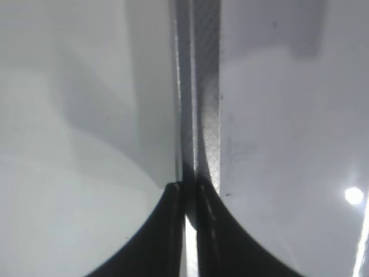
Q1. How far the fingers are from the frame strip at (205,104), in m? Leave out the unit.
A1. 0.046

